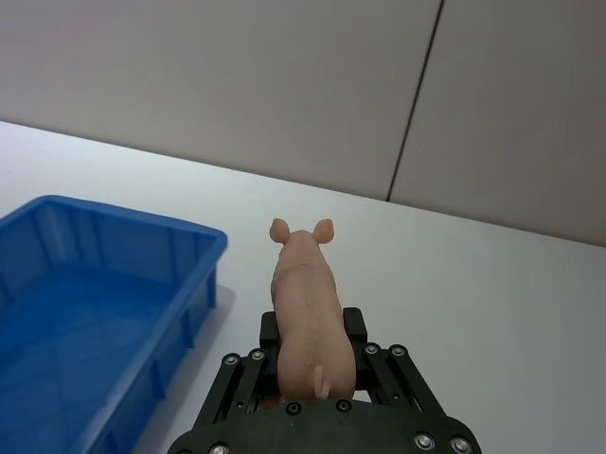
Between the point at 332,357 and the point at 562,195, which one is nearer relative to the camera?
the point at 332,357

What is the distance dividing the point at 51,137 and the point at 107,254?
1.167ft

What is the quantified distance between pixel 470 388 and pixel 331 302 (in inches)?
8.55

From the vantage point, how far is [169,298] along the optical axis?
1.114 ft

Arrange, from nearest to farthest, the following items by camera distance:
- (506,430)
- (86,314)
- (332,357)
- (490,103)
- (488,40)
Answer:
1. (332,357)
2. (506,430)
3. (86,314)
4. (488,40)
5. (490,103)

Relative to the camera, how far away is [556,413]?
290mm

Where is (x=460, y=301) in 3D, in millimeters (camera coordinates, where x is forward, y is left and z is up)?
(384, -165, -77)

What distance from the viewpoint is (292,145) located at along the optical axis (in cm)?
54.3

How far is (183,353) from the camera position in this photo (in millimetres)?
285

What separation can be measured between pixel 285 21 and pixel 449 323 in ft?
1.303

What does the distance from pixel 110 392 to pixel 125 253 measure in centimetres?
17.4

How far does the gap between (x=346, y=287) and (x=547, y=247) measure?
292 mm

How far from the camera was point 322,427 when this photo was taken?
102mm

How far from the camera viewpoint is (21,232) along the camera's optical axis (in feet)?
1.005

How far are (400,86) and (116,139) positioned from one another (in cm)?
44.1

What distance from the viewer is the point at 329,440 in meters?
0.098

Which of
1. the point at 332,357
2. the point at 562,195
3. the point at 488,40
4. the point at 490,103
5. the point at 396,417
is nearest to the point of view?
the point at 396,417

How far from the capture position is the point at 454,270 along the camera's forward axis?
42.6cm

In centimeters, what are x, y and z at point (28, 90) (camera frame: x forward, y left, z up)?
(57.6, 42.5, 21.5)

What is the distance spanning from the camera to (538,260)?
45.5 cm

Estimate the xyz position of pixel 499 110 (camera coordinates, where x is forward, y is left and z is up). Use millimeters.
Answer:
(456, -244, 145)

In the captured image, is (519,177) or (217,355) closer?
(217,355)

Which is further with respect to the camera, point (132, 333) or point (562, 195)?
point (562, 195)
